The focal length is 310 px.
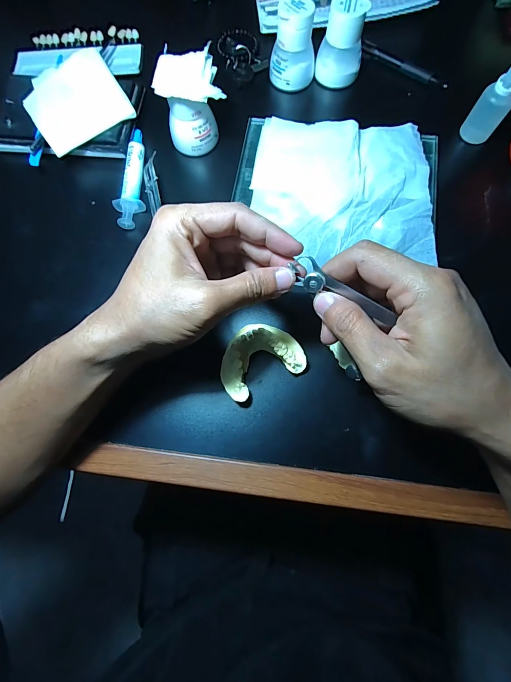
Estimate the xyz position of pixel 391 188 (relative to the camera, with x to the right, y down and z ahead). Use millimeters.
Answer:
(130, -146, 293)

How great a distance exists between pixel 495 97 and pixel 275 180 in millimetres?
220

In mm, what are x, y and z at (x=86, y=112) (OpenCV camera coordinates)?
(-174, -235, 314)

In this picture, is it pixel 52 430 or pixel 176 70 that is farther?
pixel 176 70

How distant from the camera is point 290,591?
0.39 metres

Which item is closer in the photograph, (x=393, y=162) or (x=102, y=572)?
(x=393, y=162)

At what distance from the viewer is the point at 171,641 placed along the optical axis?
274 mm

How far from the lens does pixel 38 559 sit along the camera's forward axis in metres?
0.91

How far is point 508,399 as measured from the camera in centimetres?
15.6

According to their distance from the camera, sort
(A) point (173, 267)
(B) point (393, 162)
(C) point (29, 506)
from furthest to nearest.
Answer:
(C) point (29, 506)
(B) point (393, 162)
(A) point (173, 267)

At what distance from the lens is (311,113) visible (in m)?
0.38

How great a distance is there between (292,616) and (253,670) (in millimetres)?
91

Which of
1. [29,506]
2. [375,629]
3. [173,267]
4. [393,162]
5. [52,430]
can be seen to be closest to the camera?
[173,267]

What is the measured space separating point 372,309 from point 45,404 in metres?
0.22

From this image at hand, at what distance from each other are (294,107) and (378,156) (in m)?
0.15

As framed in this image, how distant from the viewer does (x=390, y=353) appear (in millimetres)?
166

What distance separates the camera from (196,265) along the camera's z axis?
0.20 m

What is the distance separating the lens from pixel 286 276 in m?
0.20

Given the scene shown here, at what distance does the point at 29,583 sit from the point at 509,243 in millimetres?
1341

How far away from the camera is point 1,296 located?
0.53 metres

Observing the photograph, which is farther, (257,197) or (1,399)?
(257,197)

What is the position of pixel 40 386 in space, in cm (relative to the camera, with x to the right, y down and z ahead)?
(-13.6, 2.9, 19.3)

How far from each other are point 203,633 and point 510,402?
33.4 centimetres
